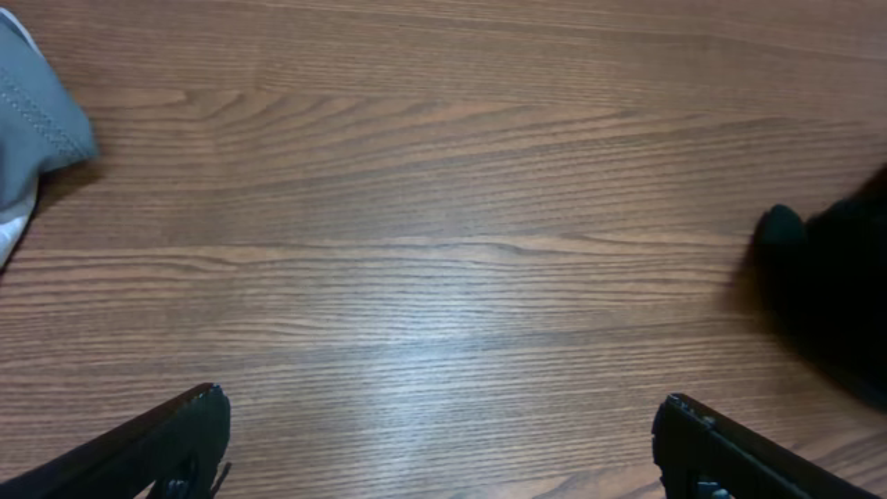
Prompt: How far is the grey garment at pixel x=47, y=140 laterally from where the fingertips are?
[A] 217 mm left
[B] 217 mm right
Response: A

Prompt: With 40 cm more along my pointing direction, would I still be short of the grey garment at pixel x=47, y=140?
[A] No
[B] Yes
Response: A

